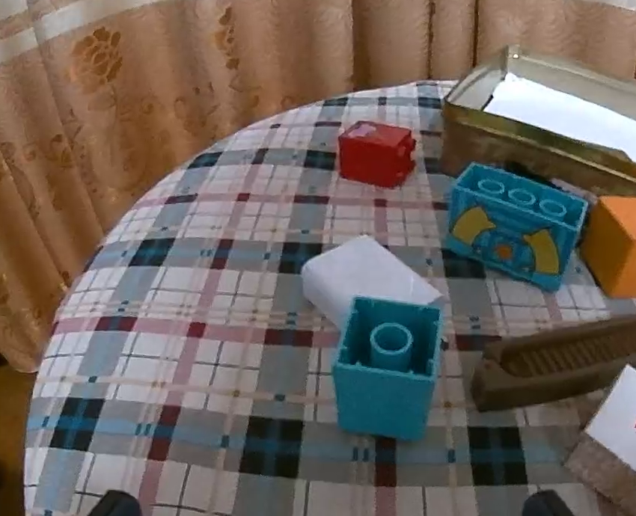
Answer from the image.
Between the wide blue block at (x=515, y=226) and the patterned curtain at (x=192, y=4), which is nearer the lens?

Comparing the patterned curtain at (x=192, y=4) with the wide blue block at (x=515, y=226), the nearer to the camera is the wide blue block.

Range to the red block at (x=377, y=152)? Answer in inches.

Measured from the camera, the red block at (x=377, y=152) is 11.0 inches away.

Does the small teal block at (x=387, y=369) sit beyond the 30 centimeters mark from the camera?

no

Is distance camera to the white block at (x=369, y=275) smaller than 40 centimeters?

yes

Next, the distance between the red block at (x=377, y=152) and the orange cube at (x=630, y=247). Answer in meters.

In the real scene, the red block at (x=377, y=152) and the orange cube at (x=630, y=247) are separated by 0.158 meters, point to point.

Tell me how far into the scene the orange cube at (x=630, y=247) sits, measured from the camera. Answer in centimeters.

The camera is separated from the orange cube at (x=630, y=247) by 18.3 centimeters.

